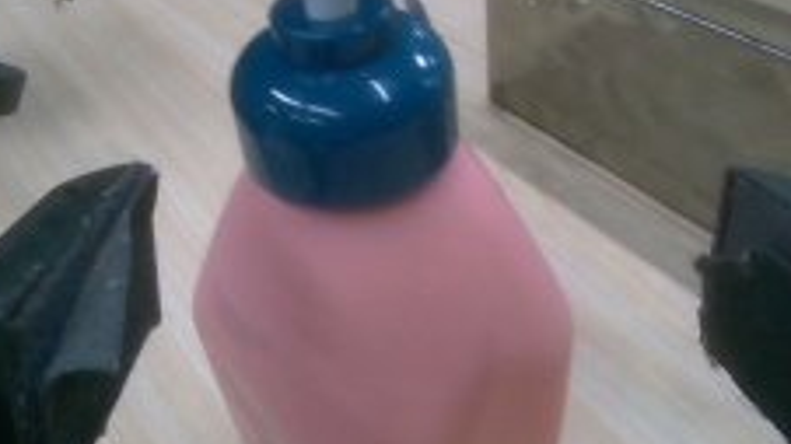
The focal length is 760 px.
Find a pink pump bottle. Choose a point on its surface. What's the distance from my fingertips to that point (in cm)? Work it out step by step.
Where the fingertips would meet: pixel (419, 198), depth ≈ 11.2 cm
Pink pump bottle: pixel (383, 319), depth ≈ 12.8 cm
Forward = object depth − fingertip depth = 12.8 − 11.2 = 1.6 cm
Right of the fingertips ≈ -0.5 cm
Down from the fingertips ≈ 2.1 cm
Distance = √(forward² + right² + down²) = √(1.6² + (-0.5)² + 2.1²) = 2.7 cm
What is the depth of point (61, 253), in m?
0.074
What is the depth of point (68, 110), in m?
0.359
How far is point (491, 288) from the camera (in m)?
0.136
